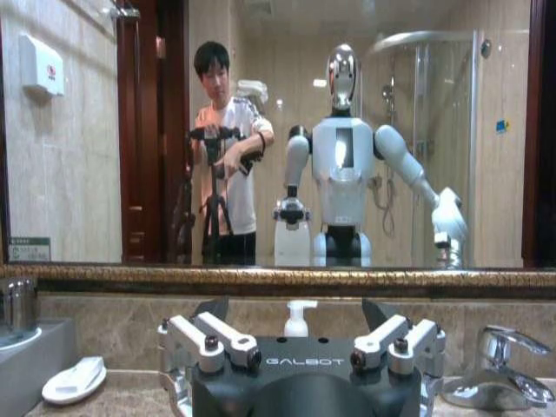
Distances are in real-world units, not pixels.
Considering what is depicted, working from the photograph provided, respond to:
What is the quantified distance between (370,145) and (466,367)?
76.8cm

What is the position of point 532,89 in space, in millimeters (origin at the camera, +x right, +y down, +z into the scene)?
(1474, -542, 1634)

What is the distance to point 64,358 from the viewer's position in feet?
1.858

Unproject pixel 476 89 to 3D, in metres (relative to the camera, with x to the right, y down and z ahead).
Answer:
(1.487, -0.697, 2.115)

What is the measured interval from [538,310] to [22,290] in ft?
3.314

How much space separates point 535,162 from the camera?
1.619 m

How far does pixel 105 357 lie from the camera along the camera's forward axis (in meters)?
0.593

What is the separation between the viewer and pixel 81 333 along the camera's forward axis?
1.950ft

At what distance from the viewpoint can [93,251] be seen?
1.007 metres

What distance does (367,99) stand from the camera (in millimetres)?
2671

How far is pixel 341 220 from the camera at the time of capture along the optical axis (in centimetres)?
115.6

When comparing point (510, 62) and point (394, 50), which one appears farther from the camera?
point (394, 50)

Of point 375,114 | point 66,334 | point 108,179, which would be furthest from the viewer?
point 375,114

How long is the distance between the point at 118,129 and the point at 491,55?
94.27 inches

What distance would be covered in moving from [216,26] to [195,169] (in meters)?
0.857

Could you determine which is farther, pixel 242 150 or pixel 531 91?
pixel 531 91

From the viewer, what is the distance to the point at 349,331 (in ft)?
1.899

